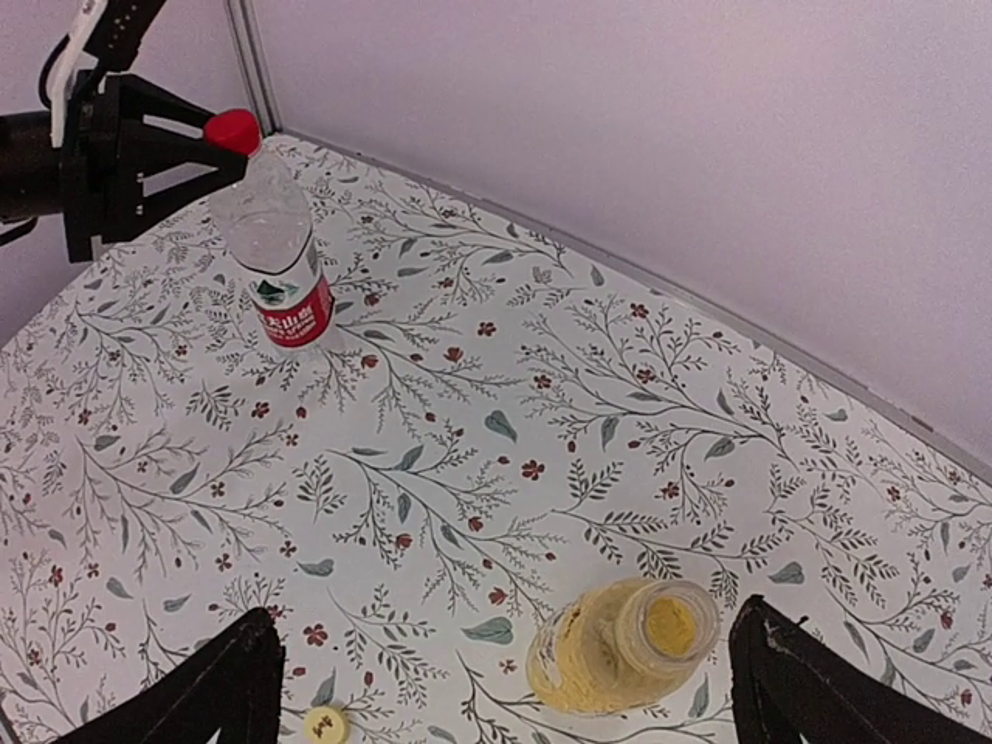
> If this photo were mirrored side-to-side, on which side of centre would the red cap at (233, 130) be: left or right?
right
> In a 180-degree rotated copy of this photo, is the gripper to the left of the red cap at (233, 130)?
yes
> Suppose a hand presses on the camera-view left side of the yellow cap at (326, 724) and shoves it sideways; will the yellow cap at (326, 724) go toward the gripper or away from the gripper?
toward the gripper
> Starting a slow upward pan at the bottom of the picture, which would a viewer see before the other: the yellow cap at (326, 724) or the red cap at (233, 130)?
the yellow cap
